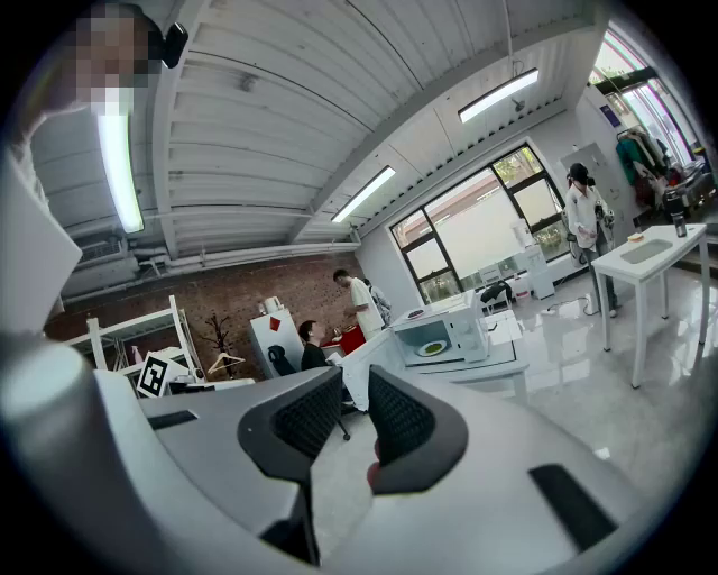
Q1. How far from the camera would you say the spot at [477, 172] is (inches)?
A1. 104.9 inches from the camera.

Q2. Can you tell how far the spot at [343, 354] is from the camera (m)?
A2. Maybe 2.562 meters.

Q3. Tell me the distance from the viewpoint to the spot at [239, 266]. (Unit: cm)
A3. Somewhere near 248.5 centimeters.

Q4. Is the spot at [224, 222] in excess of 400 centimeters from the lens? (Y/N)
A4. N

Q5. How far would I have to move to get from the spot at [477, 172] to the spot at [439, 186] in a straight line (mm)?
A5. Roughly 894 millimeters.

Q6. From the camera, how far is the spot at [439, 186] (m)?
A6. Around 2.993 meters.

